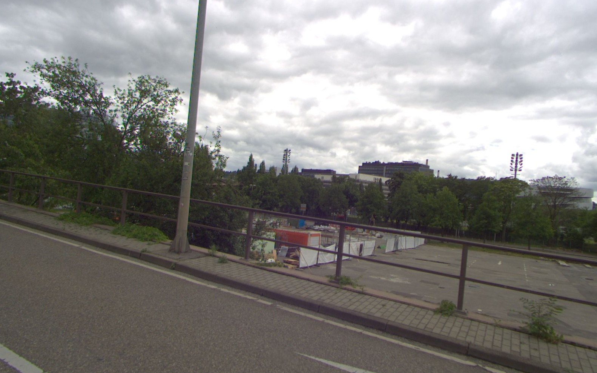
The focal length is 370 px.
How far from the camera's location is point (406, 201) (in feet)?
255

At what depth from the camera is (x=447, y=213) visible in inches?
2869

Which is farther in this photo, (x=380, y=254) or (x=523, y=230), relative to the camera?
(x=523, y=230)

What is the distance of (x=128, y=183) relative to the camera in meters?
11.0

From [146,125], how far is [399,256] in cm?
4129

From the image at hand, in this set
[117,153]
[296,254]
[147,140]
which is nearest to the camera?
[147,140]

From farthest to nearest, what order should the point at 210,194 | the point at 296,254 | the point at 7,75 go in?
1. the point at 296,254
2. the point at 7,75
3. the point at 210,194

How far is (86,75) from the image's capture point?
44.0ft

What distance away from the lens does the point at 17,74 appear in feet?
62.8

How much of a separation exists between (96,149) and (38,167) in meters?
9.13

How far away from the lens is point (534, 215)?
66535 millimetres

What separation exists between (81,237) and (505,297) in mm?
29721

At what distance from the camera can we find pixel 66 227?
9376 mm

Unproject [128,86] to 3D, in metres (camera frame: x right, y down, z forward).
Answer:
(-6.06, -3.43, 13.84)

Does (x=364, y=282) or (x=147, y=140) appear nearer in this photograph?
(x=147, y=140)

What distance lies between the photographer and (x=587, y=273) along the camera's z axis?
156ft

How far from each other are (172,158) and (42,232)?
11.4ft

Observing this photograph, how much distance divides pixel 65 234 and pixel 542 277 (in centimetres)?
4620

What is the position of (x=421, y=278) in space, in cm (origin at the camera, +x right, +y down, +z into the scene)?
(1127, 807, 3319)

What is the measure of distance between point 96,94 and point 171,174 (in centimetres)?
520

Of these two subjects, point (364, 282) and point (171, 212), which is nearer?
point (171, 212)

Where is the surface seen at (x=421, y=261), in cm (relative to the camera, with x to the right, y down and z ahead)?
(1484, 882, 4399)

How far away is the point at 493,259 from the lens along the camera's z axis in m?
53.8
